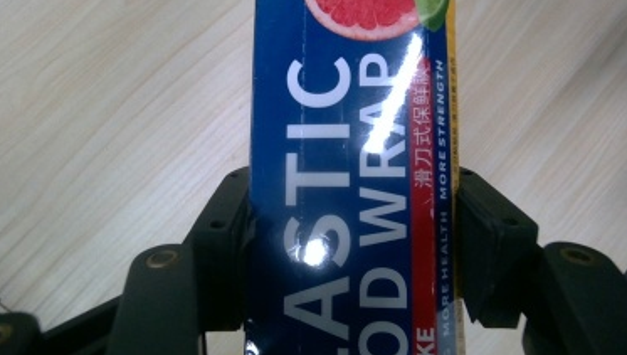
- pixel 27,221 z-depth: 24.1 cm.
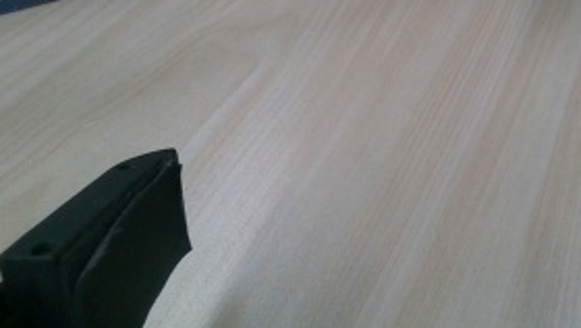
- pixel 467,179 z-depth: 16.7 cm.
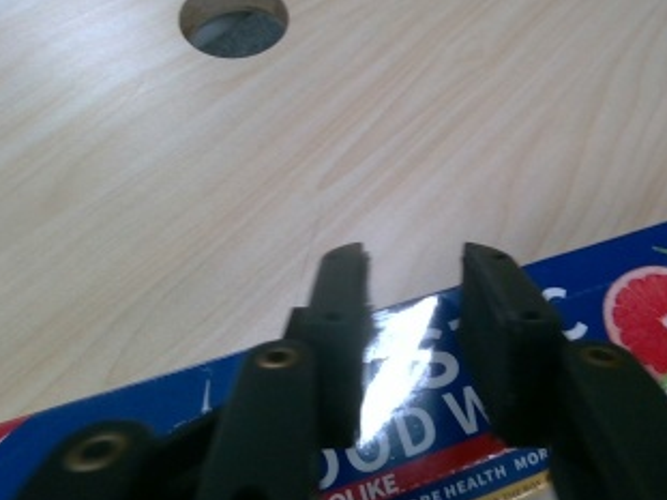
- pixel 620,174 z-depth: 19.0 cm.
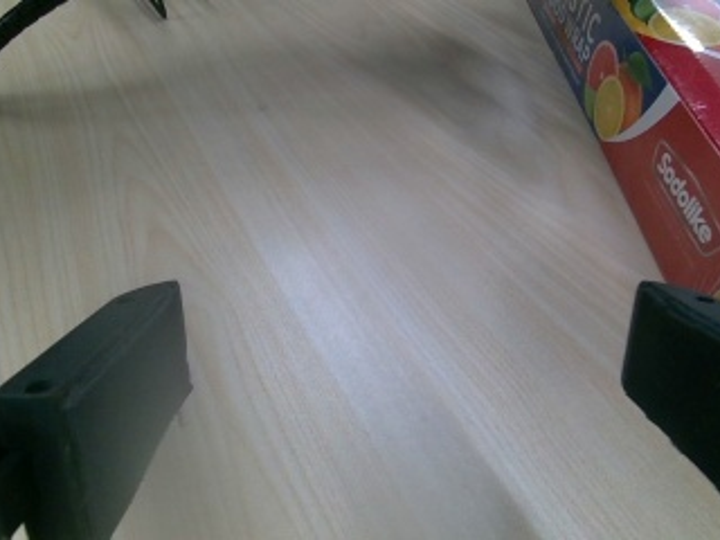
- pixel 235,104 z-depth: 27.9 cm.
